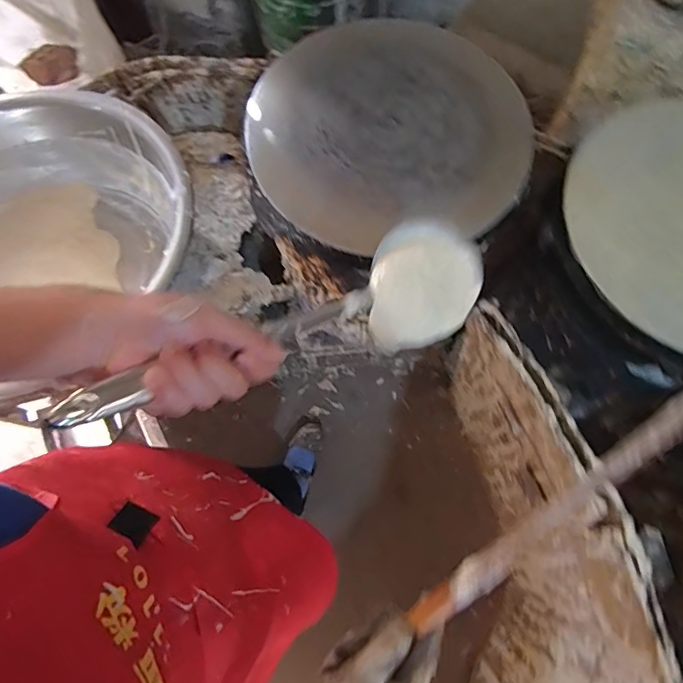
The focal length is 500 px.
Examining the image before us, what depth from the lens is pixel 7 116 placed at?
2.769 feet

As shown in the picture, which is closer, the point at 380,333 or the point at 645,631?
the point at 380,333

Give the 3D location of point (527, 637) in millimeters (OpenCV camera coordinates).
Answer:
(379, 601, 1010)

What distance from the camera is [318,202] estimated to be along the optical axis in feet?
2.13

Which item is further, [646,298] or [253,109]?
[253,109]

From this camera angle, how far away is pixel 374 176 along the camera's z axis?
2.113 ft

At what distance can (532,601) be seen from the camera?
3.403 feet

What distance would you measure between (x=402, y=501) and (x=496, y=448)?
315 mm

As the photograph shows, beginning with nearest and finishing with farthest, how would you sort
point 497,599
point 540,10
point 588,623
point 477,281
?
point 477,281, point 588,623, point 497,599, point 540,10

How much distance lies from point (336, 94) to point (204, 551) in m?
0.60

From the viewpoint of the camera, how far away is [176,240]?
730mm

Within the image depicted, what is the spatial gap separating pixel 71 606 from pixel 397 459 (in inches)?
46.22

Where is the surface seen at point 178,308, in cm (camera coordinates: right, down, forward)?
(-9.9, -2.1, 30.9)

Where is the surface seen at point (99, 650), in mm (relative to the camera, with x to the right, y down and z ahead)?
(-128, 163, 275)

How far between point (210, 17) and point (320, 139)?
1344 mm

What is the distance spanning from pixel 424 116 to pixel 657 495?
2.313ft

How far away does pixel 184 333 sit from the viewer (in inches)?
12.28

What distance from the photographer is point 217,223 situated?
0.92 metres

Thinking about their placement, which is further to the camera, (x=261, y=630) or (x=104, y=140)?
(x=104, y=140)

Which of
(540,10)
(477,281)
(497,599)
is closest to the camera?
(477,281)

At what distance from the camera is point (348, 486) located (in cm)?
138.2

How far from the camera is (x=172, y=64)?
0.93 metres

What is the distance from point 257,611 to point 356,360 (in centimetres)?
95.9
